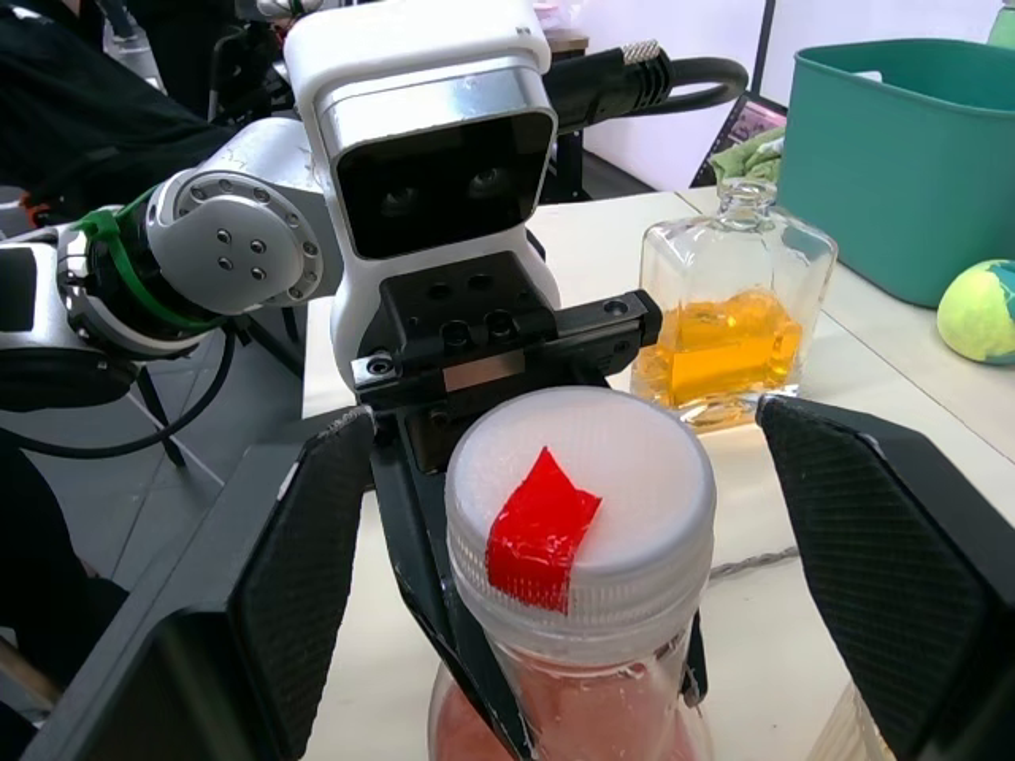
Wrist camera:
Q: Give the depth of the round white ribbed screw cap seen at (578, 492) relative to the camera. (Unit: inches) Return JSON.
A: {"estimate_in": 3.2}
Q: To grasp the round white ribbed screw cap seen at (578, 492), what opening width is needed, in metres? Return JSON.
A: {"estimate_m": 0.035}
